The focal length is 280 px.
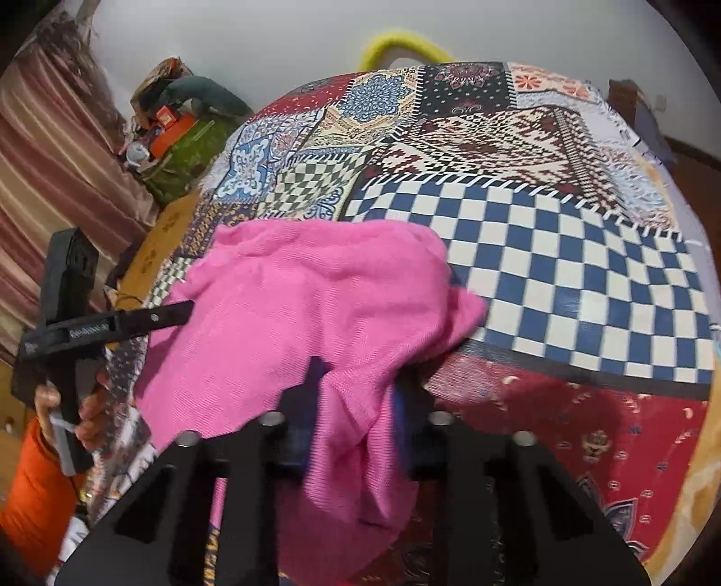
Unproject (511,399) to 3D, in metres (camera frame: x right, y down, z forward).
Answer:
(0.065, 0.040, 0.094)

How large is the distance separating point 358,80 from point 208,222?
39.2 cm

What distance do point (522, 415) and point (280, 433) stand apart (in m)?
0.09

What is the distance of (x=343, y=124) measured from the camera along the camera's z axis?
1.236 ft

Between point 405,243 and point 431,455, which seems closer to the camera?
point 431,455

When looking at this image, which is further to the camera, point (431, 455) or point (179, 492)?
point (431, 455)

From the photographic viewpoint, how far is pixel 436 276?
11.7cm

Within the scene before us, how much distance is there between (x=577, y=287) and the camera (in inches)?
3.92

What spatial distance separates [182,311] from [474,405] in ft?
0.68

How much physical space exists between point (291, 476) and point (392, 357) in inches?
2.18

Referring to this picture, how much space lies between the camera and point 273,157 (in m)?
0.42

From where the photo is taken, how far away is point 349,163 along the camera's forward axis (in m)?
0.28

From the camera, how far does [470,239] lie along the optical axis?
0.448 feet

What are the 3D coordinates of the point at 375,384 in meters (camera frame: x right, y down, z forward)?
(0.008, 0.030, 0.096)

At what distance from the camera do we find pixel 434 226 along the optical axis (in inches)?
5.91

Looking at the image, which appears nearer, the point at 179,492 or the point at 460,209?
the point at 179,492

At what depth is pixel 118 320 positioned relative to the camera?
13.8 cm
